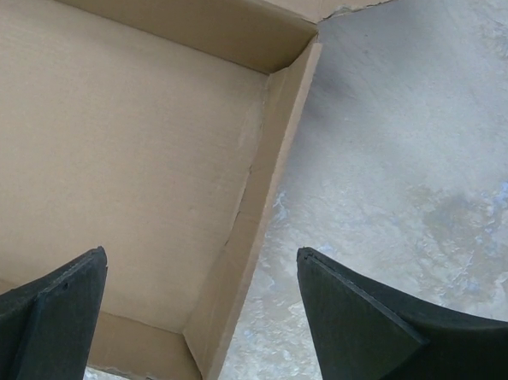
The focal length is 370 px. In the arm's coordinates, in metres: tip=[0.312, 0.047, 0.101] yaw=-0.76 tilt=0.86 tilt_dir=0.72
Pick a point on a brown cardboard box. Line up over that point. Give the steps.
Brown cardboard box: at (60, 128)
Going straight down, the gripper lands at: (188, 227)
Error right in the picture ≈ -0.082 m
Error up in the picture ≈ 0.063 m
Picture right, in the arm's axes = (cos(yaw), sin(yaw)) = (cos(-0.76), sin(-0.76)) = (0.725, -0.689)
Picture up, in the arm's axes = (-sin(yaw), cos(yaw)) = (0.689, 0.725)
Move = error right × picture right + error up × picture up = -0.082 × (0.725, -0.689) + 0.063 × (0.689, 0.725) = (-0.016, 0.102) m
New position = tip + move = (0.312, 0.047) + (-0.016, 0.102) = (0.296, 0.149) m
Distance to move = √((-0.016)² + 0.102²) = 0.103 m
Already lined up (within 0.02 m)? 0.103 ≥ 0.02, so no
